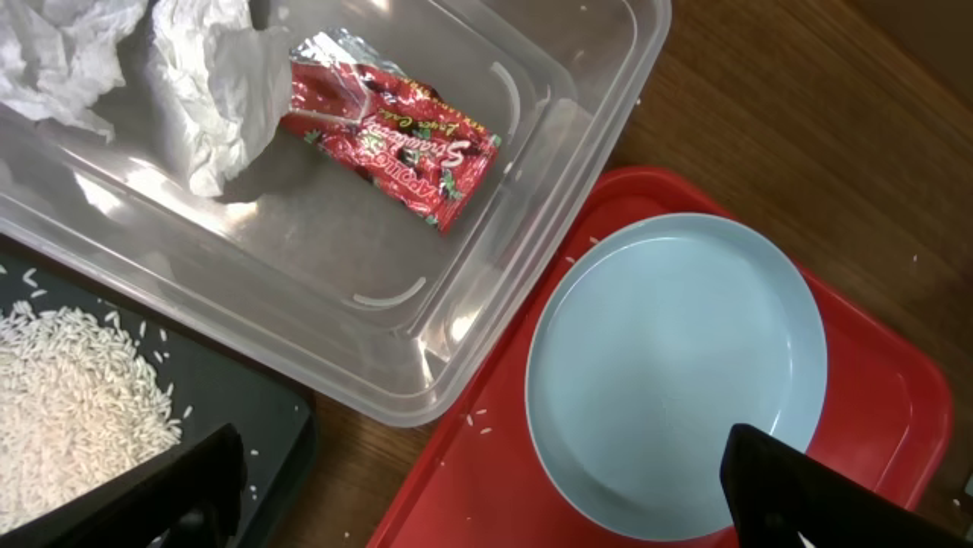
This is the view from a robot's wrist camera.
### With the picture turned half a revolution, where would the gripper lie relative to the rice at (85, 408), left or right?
left

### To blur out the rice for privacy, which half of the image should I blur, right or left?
left

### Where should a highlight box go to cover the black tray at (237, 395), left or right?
left

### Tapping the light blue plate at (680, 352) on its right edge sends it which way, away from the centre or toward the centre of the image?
toward the centre

